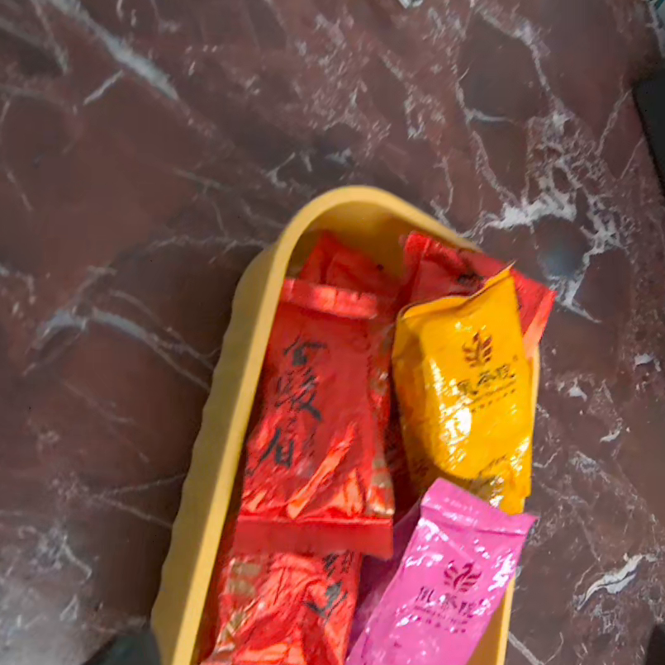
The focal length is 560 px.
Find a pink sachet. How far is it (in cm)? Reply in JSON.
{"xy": [428, 610], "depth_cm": 21.7}
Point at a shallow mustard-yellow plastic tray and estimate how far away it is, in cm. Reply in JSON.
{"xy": [362, 215], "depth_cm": 24.4}
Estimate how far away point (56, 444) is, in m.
0.213
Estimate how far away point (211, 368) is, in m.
0.253
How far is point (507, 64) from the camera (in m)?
0.409
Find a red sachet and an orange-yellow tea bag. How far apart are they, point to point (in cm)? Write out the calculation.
Red sachet: pixel (284, 596), depth: about 19.6 cm
Orange-yellow tea bag: pixel (461, 366), depth: about 21.5 cm
Difference in the image plane: about 9.9 cm
Depth difference = 21.5 - 19.6 = 1.9 cm
Straight-line distance = sqrt(difference in the image plane^2 + depth difference^2) = sqrt(9.9^2 + 1.9^2) = 10.1 cm
